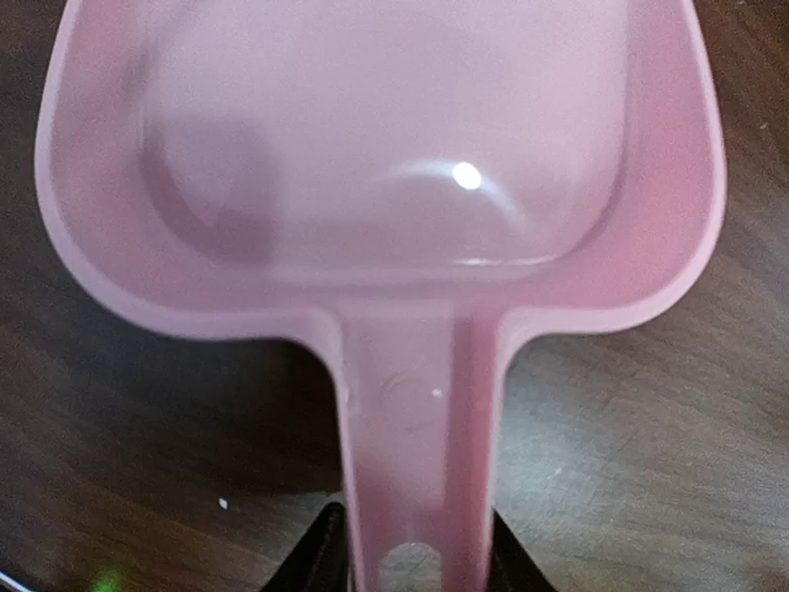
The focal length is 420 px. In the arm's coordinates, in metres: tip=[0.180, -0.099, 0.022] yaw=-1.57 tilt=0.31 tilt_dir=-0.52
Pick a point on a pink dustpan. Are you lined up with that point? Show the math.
Pink dustpan: at (409, 188)
Going straight down, the gripper lands at: (409, 523)
Offset right in the picture ≈ 0.002 m
Offset up in the picture ≈ 0.080 m
Picture right, in the arm's axes = (cos(yaw), sin(yaw)) = (cos(-1.57), sin(-1.57)) = (0.001, -1.000)
Picture up, in the arm's axes = (-sin(yaw), cos(yaw)) = (1.000, 0.001)
Move = offset right * picture right + offset up * picture up = 0.002 * (0.001, -1.000) + 0.080 * (1.000, 0.001) = (0.080, -0.002) m
Goal = tip + move = (0.180, -0.099) + (0.080, -0.002) = (0.260, -0.101) m
Distance to move = sqrt(0.080^2 + (-0.002)^2) = 0.080 m
Lined up (within 0.02 m)? 0.080 >= 0.02, so no
